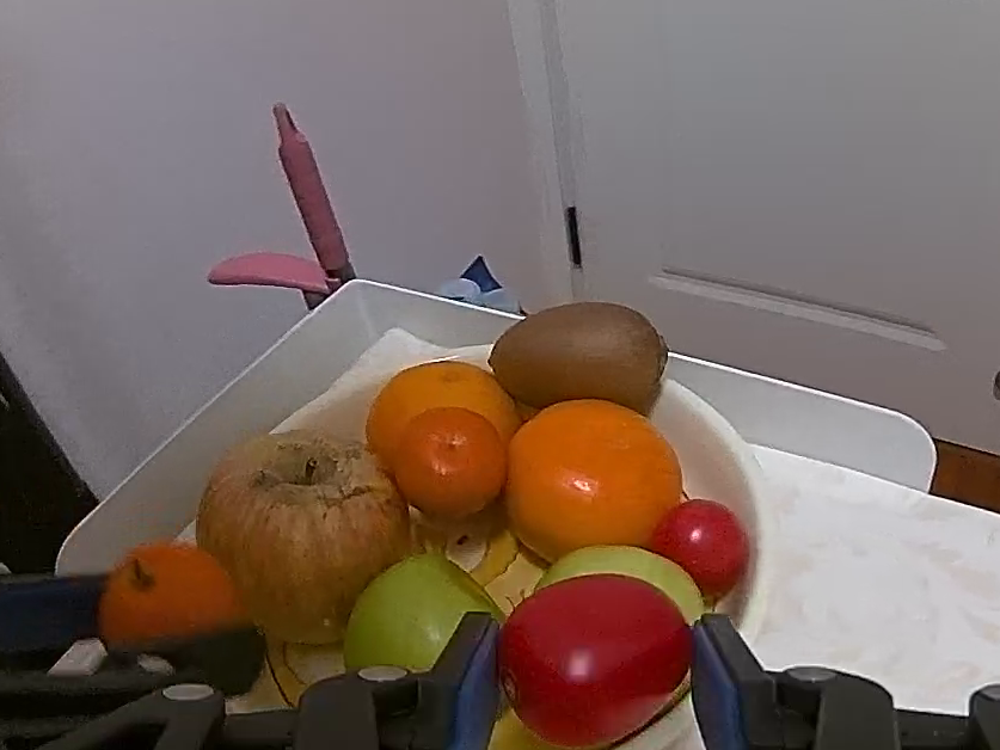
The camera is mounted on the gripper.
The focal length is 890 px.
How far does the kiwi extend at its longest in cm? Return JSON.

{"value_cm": 6.4}

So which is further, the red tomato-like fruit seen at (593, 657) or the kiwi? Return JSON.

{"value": "kiwi"}

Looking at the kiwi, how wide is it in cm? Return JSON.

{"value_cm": 3.5}

